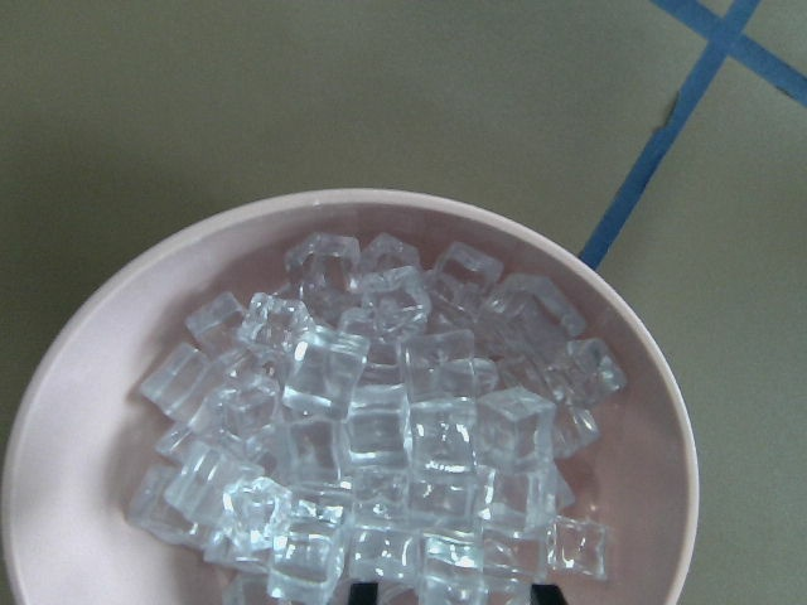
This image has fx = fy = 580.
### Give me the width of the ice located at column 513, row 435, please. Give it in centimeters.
Around 2.6 centimeters across.

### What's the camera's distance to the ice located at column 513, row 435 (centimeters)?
20.4 centimeters, roughly.

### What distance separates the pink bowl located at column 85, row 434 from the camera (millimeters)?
Estimated at 187 millimeters.

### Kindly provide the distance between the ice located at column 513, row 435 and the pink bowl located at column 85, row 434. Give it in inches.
Looks like 5.6 inches.

